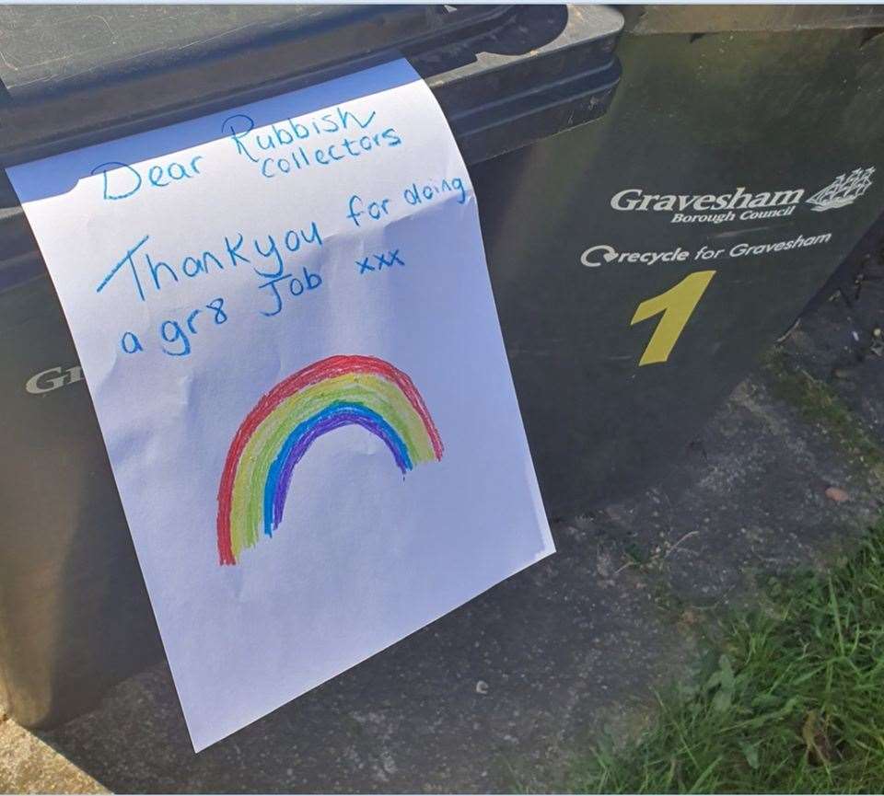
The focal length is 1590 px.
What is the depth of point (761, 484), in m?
1.25
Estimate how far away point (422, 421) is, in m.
0.81
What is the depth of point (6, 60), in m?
0.71
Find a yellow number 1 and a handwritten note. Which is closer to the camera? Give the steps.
Yellow number 1: pixel (671, 314), depth ~ 97.6 cm
Handwritten note: pixel (291, 380), depth ~ 75.0 cm
Comparison: 75.0 < 97.6
Answer: handwritten note
